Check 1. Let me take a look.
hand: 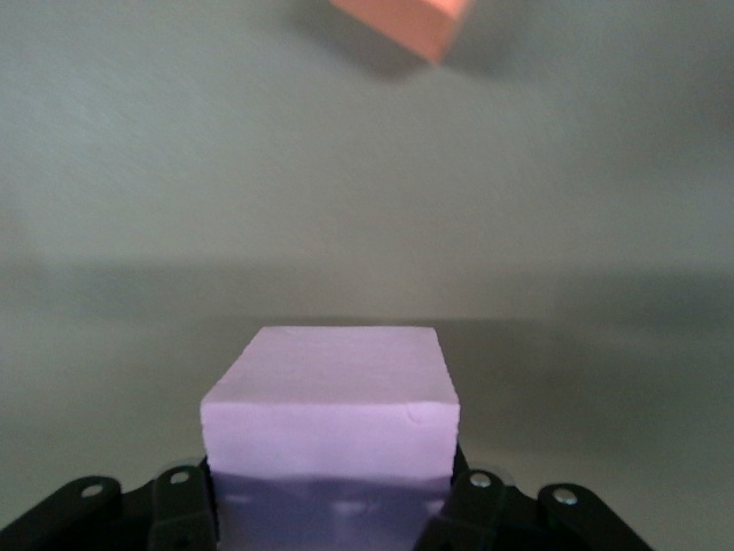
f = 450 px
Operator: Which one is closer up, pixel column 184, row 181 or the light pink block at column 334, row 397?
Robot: light pink block at column 334, row 397
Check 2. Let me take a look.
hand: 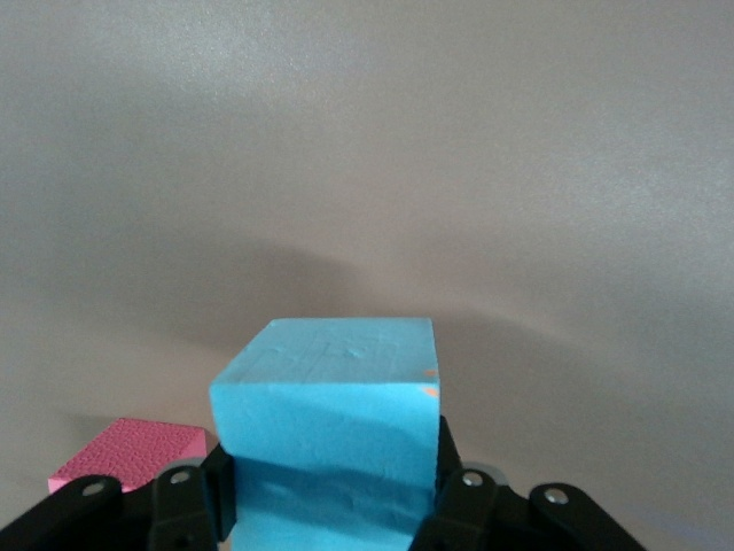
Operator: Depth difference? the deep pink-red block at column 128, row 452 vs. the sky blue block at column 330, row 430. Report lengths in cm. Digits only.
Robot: 14.2
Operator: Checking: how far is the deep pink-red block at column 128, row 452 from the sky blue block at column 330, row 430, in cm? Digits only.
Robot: 20.3
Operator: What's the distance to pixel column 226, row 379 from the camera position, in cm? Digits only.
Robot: 11.9
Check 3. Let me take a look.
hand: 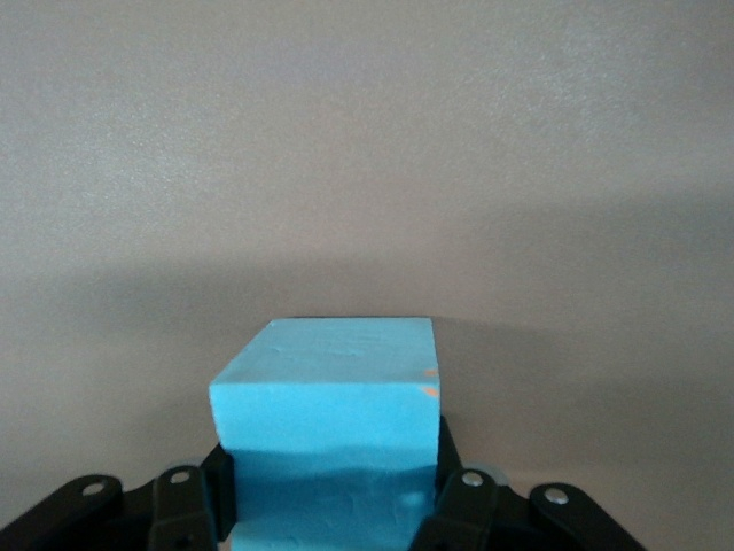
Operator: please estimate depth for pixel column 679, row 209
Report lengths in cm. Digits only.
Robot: 15.6
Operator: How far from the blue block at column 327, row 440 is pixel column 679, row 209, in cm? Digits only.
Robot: 14.4
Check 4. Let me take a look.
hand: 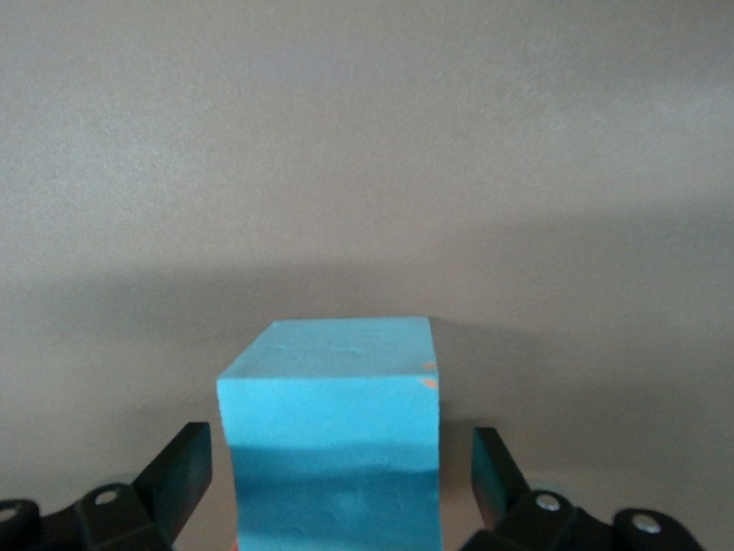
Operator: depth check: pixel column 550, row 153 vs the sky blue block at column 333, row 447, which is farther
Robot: pixel column 550, row 153
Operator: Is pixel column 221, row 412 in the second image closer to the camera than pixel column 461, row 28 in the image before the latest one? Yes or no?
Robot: Yes
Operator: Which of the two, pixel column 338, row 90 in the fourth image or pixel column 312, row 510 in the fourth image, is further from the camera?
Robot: pixel column 338, row 90 in the fourth image
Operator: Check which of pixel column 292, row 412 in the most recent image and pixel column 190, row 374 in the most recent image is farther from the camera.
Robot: pixel column 190, row 374 in the most recent image
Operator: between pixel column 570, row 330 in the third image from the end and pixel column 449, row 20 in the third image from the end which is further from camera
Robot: pixel column 570, row 330 in the third image from the end
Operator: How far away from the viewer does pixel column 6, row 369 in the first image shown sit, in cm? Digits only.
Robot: 24.9
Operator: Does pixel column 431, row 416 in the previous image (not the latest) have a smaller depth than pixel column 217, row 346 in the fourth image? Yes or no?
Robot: Yes
